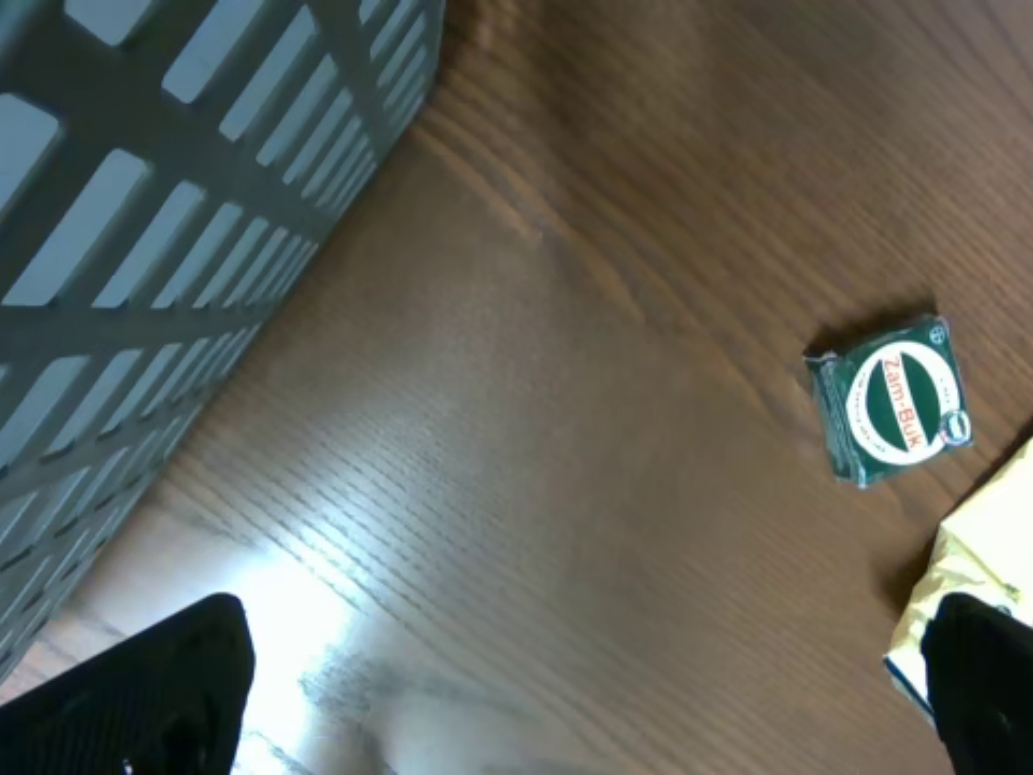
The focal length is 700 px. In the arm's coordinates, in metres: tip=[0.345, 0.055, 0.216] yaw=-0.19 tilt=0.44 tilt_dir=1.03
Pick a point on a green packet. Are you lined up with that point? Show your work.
Green packet: pixel (889, 388)
Spot straight below the gripper: (498, 441)
Gap right in the picture ≈ 0.174 m
Gap up in the picture ≈ 0.027 m
Picture right, in the arm's axes = (cos(yaw), sin(yaw)) = (cos(-0.19), sin(-0.19)) = (0.982, -0.189)
Picture up, in the arm's axes = (-sin(yaw), cos(yaw)) = (0.189, 0.982)
Move = gap right * picture right + gap up * picture up = 0.174 * (0.982, -0.189) + 0.027 * (0.189, 0.982) = (0.176, -0.006) m
New position = tip + move = (0.345, 0.055) + (0.176, -0.006) = (0.521, 0.049) m
Distance to move = sqrt(0.176^2 + (-0.006)^2) = 0.176 m
Lined up (within 0.02 m)? 0.176 >= 0.02, so no
